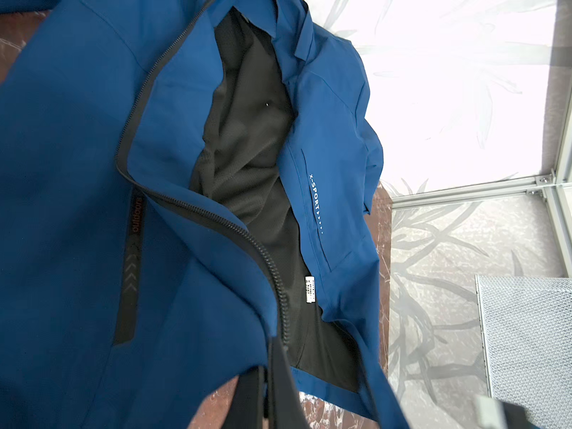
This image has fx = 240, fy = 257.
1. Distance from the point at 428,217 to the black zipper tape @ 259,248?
roughly 0.855 meters
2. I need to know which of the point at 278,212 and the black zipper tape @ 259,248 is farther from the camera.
the point at 278,212
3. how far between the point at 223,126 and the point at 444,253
roughly 0.761 meters
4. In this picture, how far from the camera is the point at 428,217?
roughly 0.832 meters
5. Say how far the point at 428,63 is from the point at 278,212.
roughly 0.431 meters
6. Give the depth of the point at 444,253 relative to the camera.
roughly 0.762 meters
